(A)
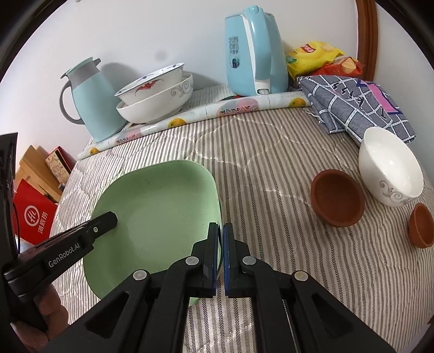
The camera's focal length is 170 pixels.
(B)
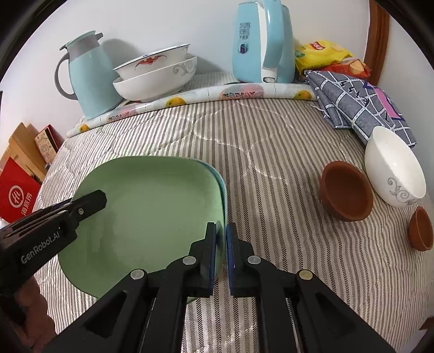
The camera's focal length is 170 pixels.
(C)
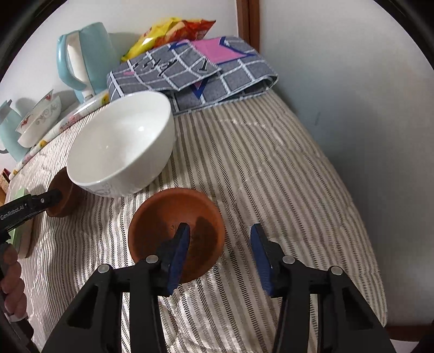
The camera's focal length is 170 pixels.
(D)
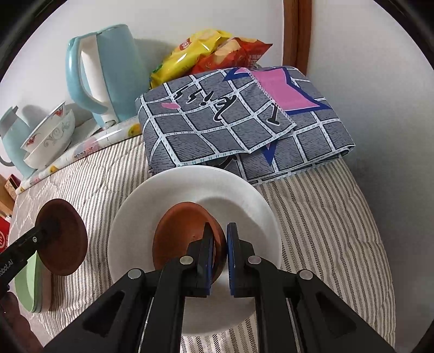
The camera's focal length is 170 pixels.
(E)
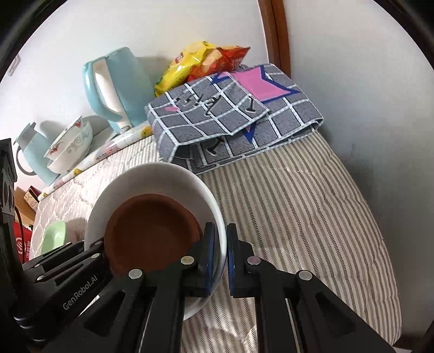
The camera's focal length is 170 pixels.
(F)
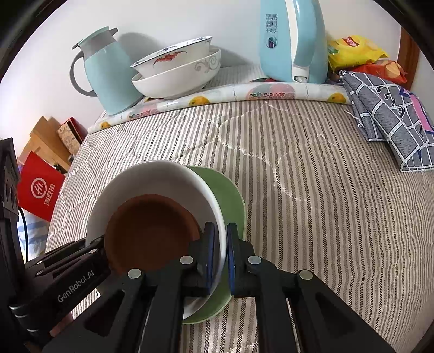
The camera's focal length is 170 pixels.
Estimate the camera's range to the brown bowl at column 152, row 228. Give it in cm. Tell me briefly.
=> 11.5 cm.
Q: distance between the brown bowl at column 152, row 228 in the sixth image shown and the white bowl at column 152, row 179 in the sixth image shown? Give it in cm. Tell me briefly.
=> Approximately 4.1 cm.
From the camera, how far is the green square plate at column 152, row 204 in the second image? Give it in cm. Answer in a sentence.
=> The camera is 17.0 cm from the green square plate at column 152, row 204 in the second image.
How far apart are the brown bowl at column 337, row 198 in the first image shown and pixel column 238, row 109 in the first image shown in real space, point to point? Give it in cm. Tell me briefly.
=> Roughly 22.9 cm.
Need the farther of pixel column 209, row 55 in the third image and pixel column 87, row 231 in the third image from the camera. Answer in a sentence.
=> I think pixel column 209, row 55 in the third image.
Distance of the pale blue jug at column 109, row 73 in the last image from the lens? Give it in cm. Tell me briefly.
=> Roughly 24.9 cm from the viewpoint.
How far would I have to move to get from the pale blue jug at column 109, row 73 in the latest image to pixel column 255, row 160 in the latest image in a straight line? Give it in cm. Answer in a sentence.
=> It comes to 37.2 cm.
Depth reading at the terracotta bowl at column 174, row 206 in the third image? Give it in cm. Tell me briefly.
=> Maybe 12.7 cm.
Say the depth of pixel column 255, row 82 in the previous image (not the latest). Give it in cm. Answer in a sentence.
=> It's 24.1 cm away.
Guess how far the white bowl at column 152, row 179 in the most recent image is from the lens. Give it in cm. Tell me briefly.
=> About 13.2 cm.
